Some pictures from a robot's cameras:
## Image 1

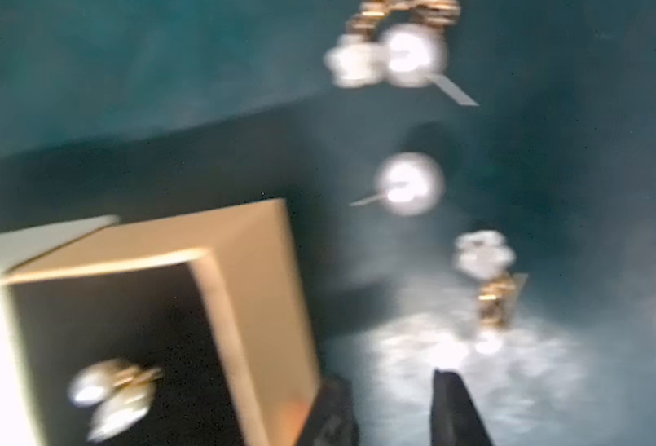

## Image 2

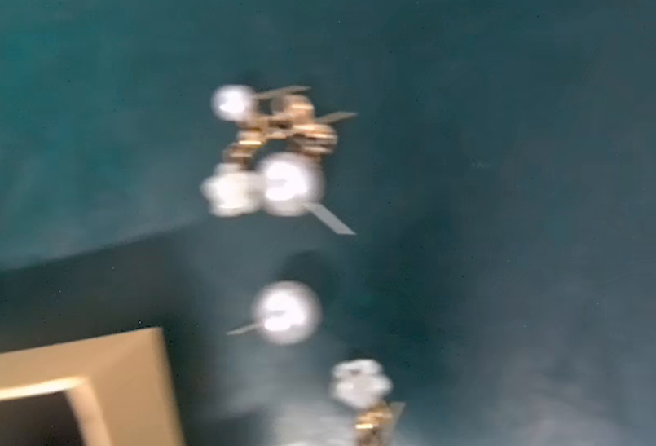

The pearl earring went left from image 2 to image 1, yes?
No
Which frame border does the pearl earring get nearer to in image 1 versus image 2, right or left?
Right
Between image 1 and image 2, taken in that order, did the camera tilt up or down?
Up
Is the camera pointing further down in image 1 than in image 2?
Yes
